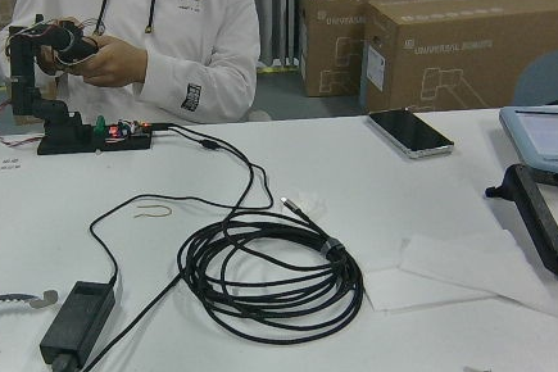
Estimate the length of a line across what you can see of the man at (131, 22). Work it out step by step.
True span ≈ 55.6 cm
Edge pixels: (13, 22), (257, 22)
Span in pixels = 257 - 13 = 244 px
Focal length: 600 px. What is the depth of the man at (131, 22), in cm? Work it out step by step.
Distance from the camera = focal length · true span / span in pixels = 600 · 55.6 / 244 = 136.7 cm
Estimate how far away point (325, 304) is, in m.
0.68
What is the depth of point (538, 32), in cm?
243.9
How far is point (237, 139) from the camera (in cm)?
105.0
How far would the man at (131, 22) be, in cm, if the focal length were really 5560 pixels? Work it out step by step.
Distance from the camera = focal length · true span / span in pixels = 5560 · 55.6 / 244 = 1267.0 cm
